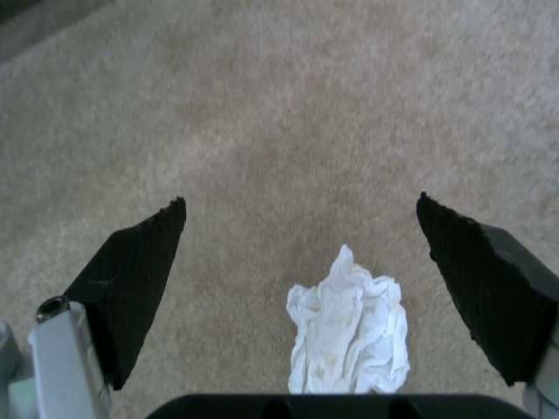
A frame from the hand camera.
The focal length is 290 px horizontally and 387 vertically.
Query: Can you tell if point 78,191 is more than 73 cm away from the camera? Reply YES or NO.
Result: NO
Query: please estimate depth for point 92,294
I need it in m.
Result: Point 92,294 sits about 0.072 m away.
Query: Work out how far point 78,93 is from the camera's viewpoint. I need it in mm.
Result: Roughly 420 mm.
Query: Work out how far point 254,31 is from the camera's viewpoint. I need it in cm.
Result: 37.5 cm from the camera.
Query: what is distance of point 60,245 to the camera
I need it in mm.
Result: I'd estimate 319 mm.
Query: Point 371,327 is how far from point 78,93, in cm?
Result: Somewhere around 46.6 cm.
